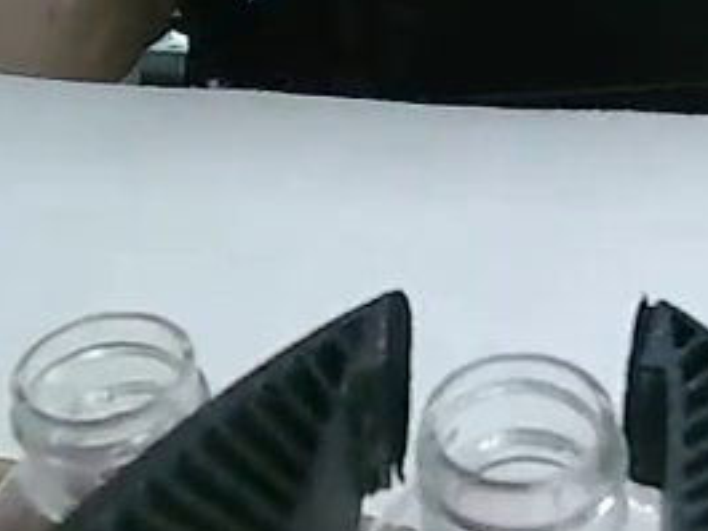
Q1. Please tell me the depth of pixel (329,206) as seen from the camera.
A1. 388 millimetres

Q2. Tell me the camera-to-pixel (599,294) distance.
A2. 338 millimetres

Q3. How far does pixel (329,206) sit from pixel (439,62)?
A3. 187 millimetres

